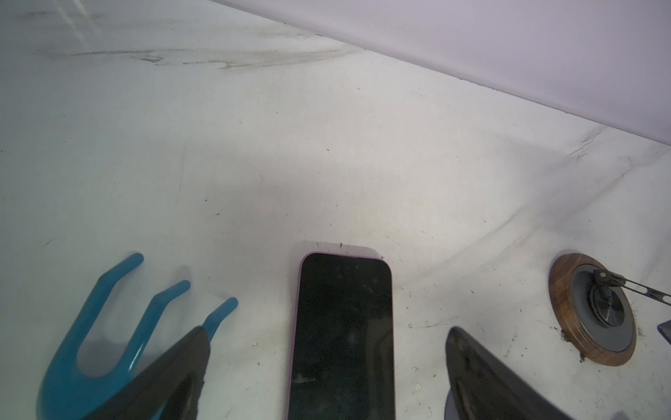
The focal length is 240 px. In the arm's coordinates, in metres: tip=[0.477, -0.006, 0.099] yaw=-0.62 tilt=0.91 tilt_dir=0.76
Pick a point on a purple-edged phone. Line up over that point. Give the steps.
Purple-edged phone: pixel (345, 349)
Where the gripper would land: (306, 332)
Gap right in the image ~ 0.027 m
Gap up in the image ~ -0.010 m
Image right, in the arm's axes = (cos(yaw), sin(yaw)) = (cos(-0.62), sin(-0.62)) = (0.814, -0.581)
Image up, in the arm's axes = (-sin(yaw), cos(yaw)) = (0.581, 0.814)
Move = gap right * image right + gap up * image up = 0.027 * (0.814, -0.581) + (-0.010) * (0.581, 0.814) = (0.016, -0.024) m
Goal = tip + move = (0.477, -0.006) + (0.016, -0.024) = (0.493, -0.030) m
Length of the move = sqrt(0.016**2 + (-0.024)**2) = 0.029 m
Lined up before moving (within 0.02 m)? 0.029 >= 0.02, so no
